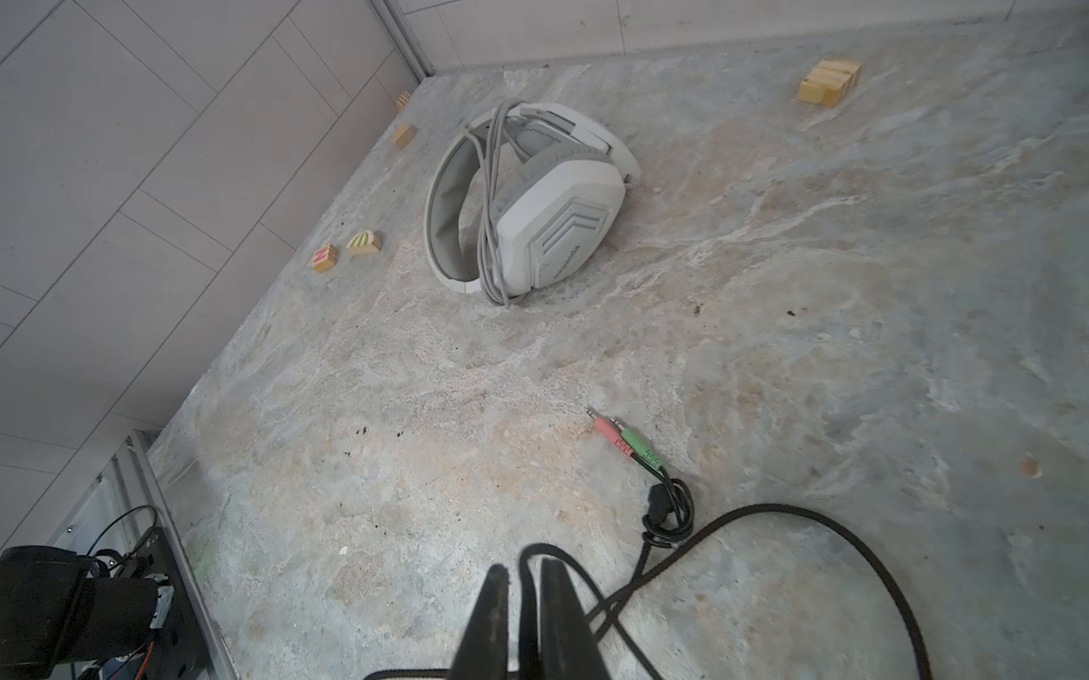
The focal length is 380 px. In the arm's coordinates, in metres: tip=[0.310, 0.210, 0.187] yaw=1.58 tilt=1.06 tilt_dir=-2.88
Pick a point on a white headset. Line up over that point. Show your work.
White headset: at (553, 224)
Going straight down, the gripper lands at: (637, 597)
Offset right in the image ≈ -0.010 m
Offset up in the image ≈ 0.218 m
Image right, in the arm's axes = (cos(yaw), sin(yaw)) = (cos(1.58), sin(1.58)) = (-0.009, 1.000)
Image up, in the arm's axes = (-sin(yaw), cos(yaw)) = (-1.000, -0.009)
Move = offset right × image right + offset up × image up = -0.010 × (-0.009, 1.000) + 0.218 × (-1.000, -0.009) = (-0.218, -0.012) m
New position = tip + move = (0.310, 0.210) + (-0.218, -0.012) = (0.092, 0.198) m
Length of the move = √((-0.218)² + (-0.012)²) = 0.218 m
Lined up before the move (within 0.02 m)? 0.218 ≥ 0.02, so no
